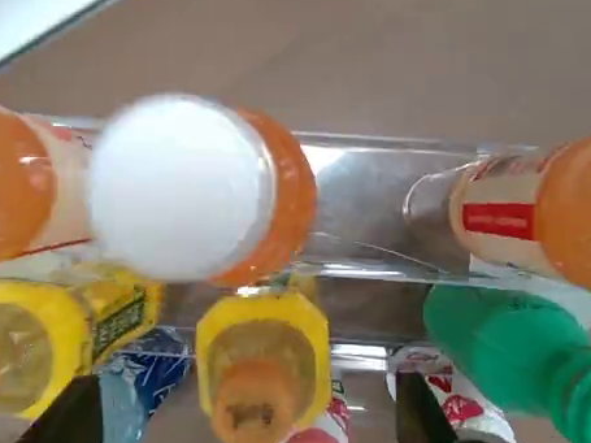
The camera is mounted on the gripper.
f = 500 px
[INFO] the yellow drink at [257, 373] to point [544, 29] straight line: 455 millimetres
[INFO] extra camera distance point [468, 95] compared to point [387, 272]: 185 millimetres
[INFO] farther item, point [403, 435] vs the yellow drink at [257, 373]: the yellow drink at [257, 373]
[INFO] front-most of point [164, 272], point [544, 29]: point [164, 272]
[INFO] point [385, 37] / point [468, 95] distance: 97 millimetres
[INFO] point [385, 37] distance from viewpoint: 474 millimetres
